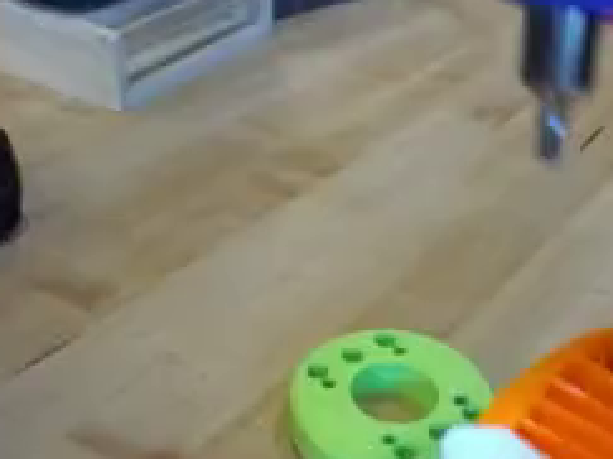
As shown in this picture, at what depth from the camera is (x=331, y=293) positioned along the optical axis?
47.3 cm

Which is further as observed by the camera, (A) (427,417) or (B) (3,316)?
(B) (3,316)

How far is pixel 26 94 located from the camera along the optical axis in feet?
2.099

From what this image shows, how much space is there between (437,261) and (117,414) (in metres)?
0.198

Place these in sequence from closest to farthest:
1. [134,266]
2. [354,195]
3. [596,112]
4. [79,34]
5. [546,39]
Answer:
[546,39] < [134,266] < [354,195] < [79,34] < [596,112]

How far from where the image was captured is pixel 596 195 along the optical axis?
57.7 centimetres

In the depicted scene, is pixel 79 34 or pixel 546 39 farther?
pixel 79 34

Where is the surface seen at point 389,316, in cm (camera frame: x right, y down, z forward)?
(4.2, 4.4, 45.9)

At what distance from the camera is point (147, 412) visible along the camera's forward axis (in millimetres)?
395

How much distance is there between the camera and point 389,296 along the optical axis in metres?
0.474

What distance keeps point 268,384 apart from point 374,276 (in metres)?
0.102

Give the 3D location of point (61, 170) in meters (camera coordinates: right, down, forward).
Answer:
(-0.141, -0.033, 0.561)

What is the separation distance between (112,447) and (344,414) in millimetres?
95

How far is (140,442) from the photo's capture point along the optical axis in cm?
38.0

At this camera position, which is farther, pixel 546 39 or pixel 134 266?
pixel 134 266

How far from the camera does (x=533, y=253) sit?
51.6 cm

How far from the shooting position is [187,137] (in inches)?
23.89

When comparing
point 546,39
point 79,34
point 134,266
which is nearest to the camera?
point 546,39

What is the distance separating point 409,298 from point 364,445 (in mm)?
128

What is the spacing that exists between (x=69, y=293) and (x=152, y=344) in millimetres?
57

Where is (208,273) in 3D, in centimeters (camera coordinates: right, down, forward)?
(-5.0, 2.3, 48.3)

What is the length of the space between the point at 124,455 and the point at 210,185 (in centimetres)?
21.8

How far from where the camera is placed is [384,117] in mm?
651
